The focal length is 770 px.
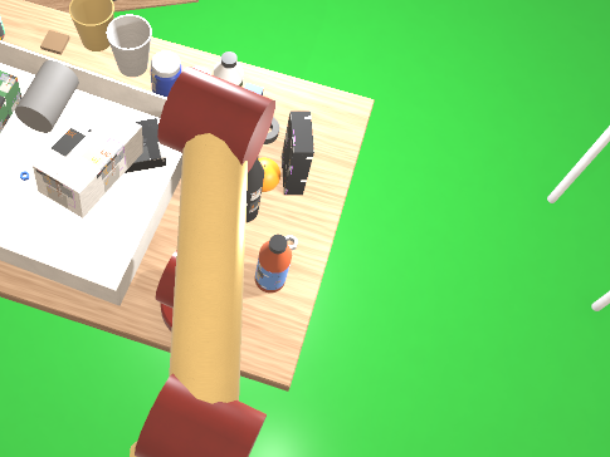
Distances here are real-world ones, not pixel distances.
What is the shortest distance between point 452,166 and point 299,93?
1153mm

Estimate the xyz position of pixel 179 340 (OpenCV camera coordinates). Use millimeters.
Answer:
(-135, 121, 817)

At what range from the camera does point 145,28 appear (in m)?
1.522

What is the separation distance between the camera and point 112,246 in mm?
1395

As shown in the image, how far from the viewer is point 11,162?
144.4 centimetres

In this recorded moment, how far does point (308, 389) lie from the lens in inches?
88.12

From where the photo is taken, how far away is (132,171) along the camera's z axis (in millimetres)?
1466

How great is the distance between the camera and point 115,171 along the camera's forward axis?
137.5 cm

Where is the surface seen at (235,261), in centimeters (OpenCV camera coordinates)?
(-7.7, 3.7, 84.9)

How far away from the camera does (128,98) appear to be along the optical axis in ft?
4.935

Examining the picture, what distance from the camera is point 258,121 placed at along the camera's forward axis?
0.871m

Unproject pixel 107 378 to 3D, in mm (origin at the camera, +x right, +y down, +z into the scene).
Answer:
(-567, 433, 2171)

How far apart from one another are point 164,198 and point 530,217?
1.541 metres

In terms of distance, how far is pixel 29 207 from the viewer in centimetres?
140.7

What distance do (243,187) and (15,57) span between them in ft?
2.813
